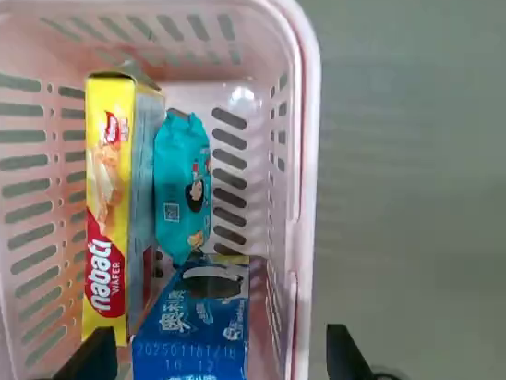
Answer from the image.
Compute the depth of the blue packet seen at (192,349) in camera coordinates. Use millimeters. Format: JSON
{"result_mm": 176}
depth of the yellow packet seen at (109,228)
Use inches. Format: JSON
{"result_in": 9.8}
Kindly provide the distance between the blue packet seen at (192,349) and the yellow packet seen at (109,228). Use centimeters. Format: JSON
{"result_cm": 11.3}
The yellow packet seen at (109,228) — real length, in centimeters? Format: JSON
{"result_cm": 20.0}
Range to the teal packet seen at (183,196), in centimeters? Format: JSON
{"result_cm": 28.8}
